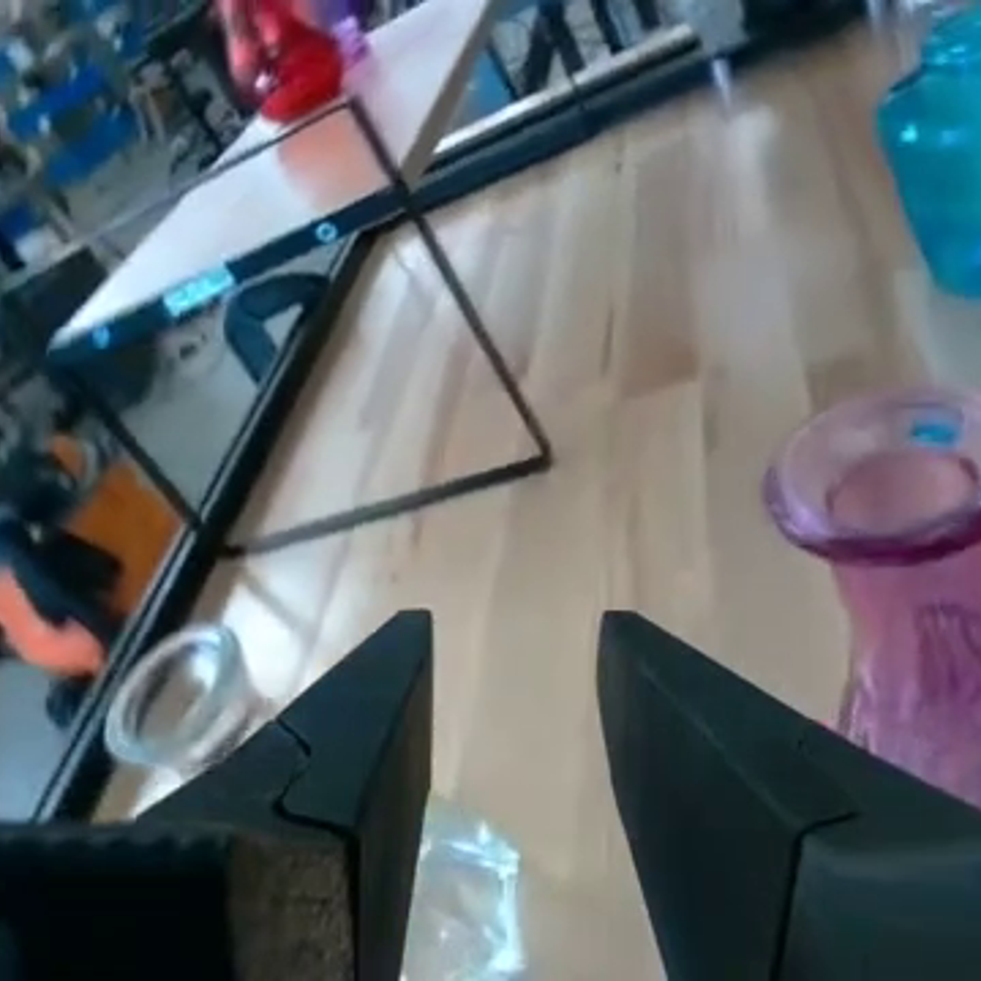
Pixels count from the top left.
<question>How far in front of the end effector tip, along its axis, is the pink vase at pixel (933, 628) in m?</question>
<answer>0.010 m</answer>
<question>How should I move, left or right, to get my gripper in line with the pink vase at pixel (933, 628)?</question>
<answer>right</answer>
